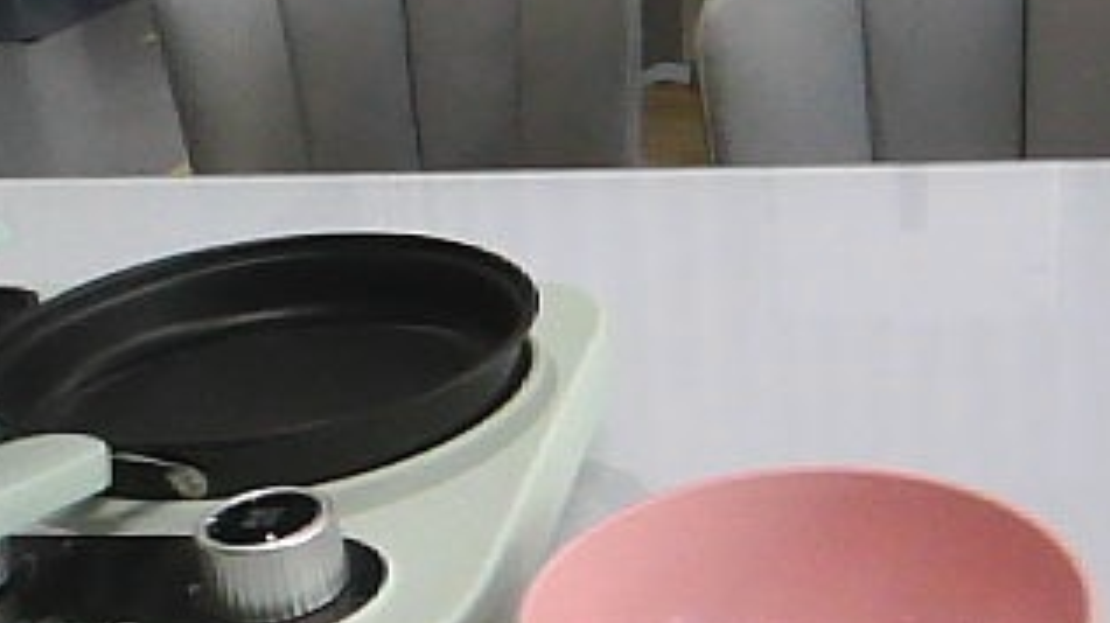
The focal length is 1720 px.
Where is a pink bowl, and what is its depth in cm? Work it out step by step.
Location: (716, 586)
Edges: (530, 594), (1091, 602)
Apparent size = √((1091 − 530)² + (602 − 594)²) = 561 px
Physical size ≈ 13.0 cm
Depth = focal length × physical size ÷ apparent size = 1720 × 13.0 ÷ 561 = 39.9 cm
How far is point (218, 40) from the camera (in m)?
1.71
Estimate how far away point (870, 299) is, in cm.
73.9
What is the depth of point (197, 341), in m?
0.57
